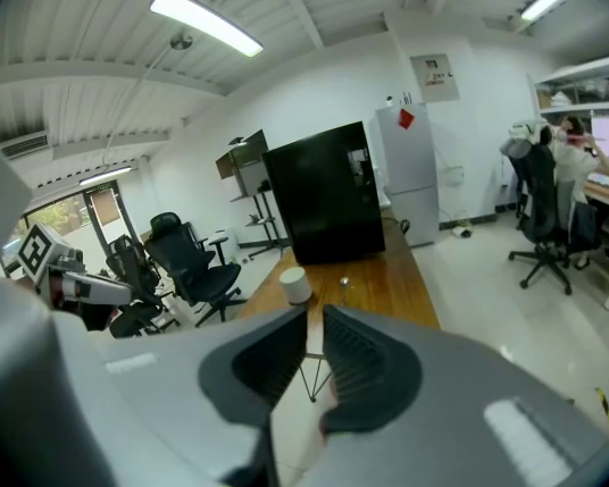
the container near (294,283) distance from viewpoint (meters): 0.50
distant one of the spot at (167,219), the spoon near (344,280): spot at (167,219)
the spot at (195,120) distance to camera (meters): 2.45
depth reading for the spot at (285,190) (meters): 0.60
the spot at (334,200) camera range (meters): 0.57
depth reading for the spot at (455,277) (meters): 1.21
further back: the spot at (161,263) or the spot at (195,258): spot at (195,258)
